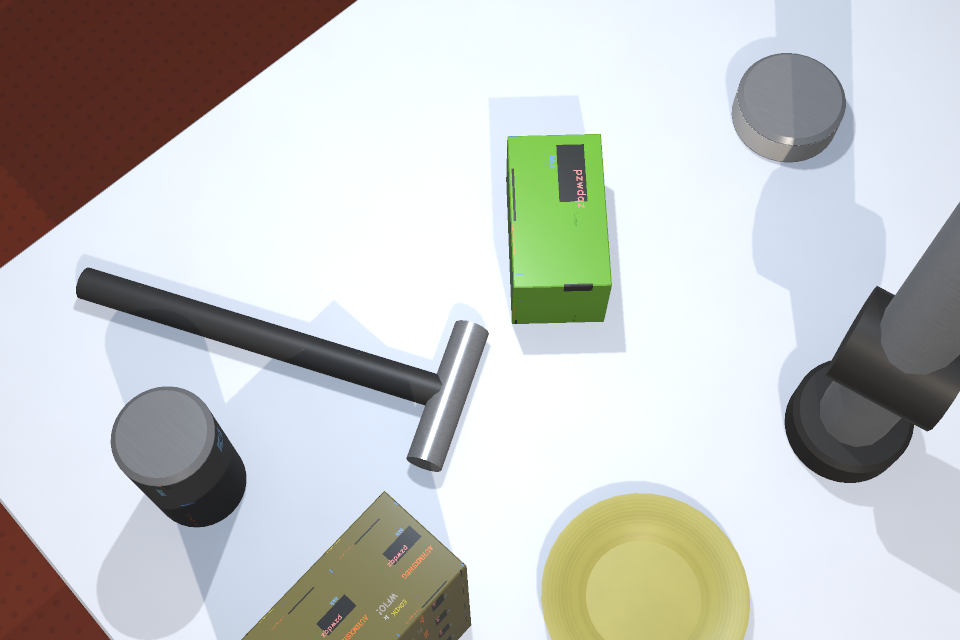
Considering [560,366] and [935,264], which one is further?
[560,366]

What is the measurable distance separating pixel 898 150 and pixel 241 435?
1.848ft

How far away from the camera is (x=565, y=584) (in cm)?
86.7

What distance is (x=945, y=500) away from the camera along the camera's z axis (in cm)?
89.9

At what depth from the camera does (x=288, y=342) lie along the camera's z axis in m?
0.922

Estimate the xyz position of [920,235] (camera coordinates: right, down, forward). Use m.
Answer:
(0.343, -0.066, 0.980)

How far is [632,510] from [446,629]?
0.174m

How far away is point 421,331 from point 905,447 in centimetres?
35.9

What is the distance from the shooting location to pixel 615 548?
88.4cm

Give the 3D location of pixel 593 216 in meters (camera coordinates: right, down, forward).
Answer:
(0.082, -0.075, 0.911)

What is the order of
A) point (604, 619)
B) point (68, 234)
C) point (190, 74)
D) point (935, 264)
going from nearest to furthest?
point (935, 264), point (604, 619), point (68, 234), point (190, 74)

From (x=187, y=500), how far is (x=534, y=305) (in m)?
0.282

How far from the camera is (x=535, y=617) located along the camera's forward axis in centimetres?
87.0

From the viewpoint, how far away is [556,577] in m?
0.867

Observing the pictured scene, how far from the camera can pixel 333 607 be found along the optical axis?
0.669 metres

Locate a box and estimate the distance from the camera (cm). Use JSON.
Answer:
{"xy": [557, 229], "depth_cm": 90.7}

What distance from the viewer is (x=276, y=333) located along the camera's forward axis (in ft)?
3.032

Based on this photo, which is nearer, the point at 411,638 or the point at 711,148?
the point at 411,638
